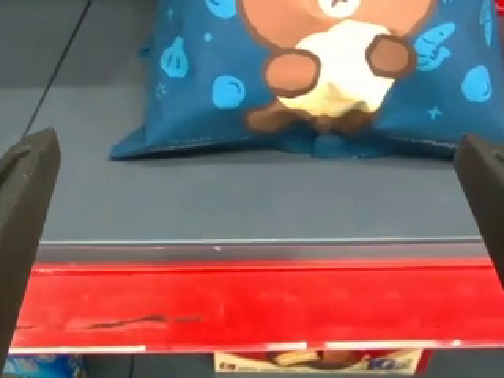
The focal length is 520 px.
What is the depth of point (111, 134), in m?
0.29
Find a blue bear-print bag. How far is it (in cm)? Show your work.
Location: (326, 54)
Opposite edges: (156, 18), (495, 18)
Apparent size = 495 - 156 = 339 px
Actual size ~ 16.3 cm
Depth = focal length * actual size / apparent size = 520 * 16.3 / 339 = 25.0 cm
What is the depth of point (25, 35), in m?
0.40
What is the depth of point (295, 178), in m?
0.26
